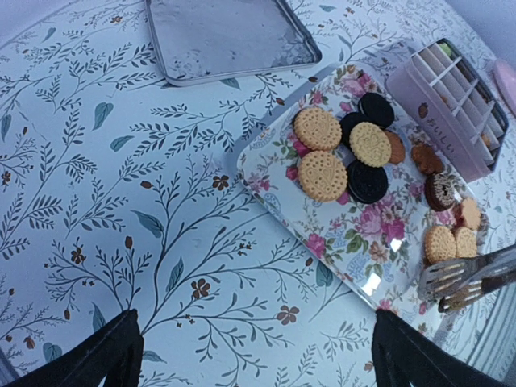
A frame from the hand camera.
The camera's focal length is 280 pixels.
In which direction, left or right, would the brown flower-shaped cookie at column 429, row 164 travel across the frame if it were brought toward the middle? left
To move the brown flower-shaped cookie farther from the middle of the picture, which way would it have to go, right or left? right
